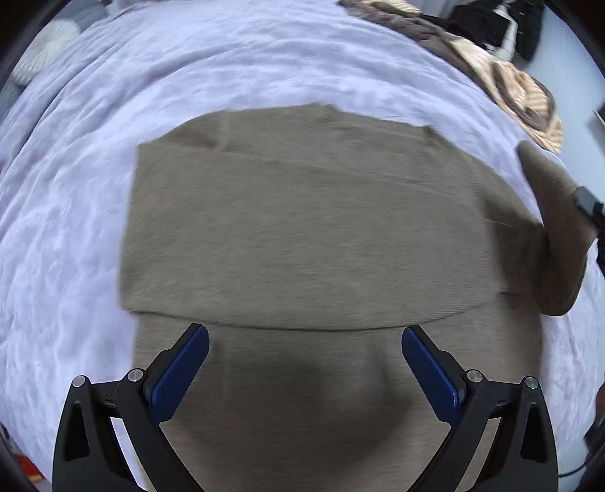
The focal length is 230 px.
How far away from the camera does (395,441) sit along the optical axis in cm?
12.2

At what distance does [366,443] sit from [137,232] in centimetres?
24.0

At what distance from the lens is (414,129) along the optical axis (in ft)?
0.695

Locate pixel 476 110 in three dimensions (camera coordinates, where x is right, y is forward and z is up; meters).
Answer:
(0.278, 0.241, 0.235)

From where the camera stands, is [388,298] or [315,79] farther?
[315,79]

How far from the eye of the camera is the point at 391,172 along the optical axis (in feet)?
0.652

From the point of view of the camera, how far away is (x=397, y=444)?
121mm

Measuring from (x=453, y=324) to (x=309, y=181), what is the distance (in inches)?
6.57

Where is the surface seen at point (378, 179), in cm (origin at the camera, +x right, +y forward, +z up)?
(6.7, 19.5, 6.9)

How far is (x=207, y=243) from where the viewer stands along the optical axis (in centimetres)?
16.4

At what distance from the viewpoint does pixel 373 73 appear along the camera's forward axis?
0.241 m

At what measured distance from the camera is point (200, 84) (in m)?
0.201

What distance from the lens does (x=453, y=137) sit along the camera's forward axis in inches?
8.51

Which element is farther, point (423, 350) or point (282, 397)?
point (282, 397)

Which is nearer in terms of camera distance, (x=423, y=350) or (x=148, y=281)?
(x=423, y=350)

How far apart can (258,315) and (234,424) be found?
0.080 metres

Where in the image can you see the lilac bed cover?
[95,189]

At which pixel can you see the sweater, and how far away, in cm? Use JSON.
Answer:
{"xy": [303, 227], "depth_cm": 17.5}
